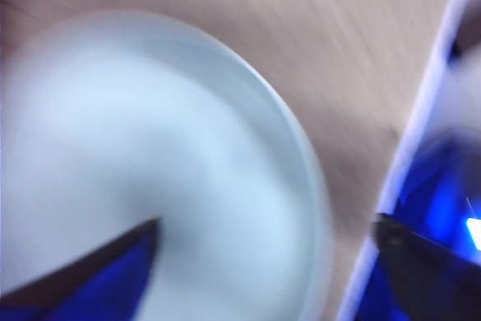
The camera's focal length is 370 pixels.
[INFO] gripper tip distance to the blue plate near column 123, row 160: 5 inches.
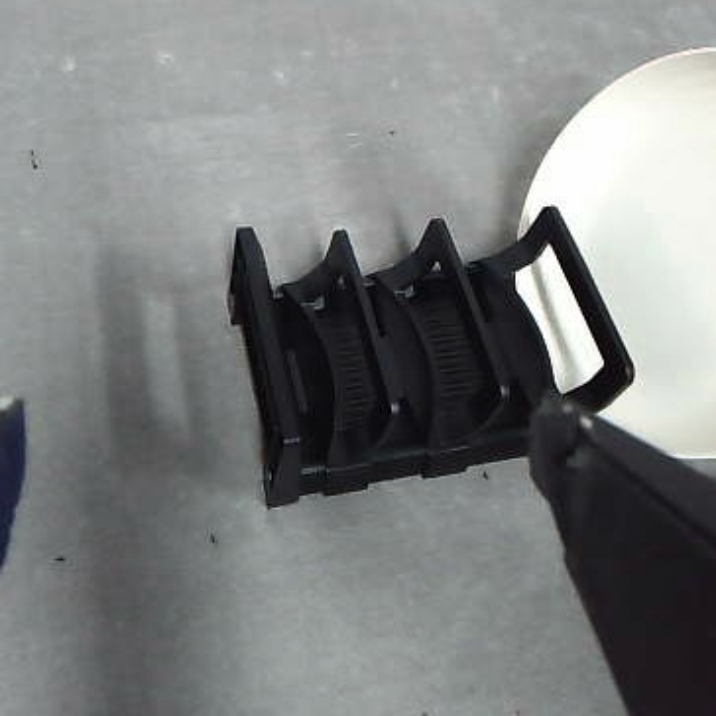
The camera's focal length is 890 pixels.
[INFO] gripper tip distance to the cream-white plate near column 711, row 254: 15 inches.
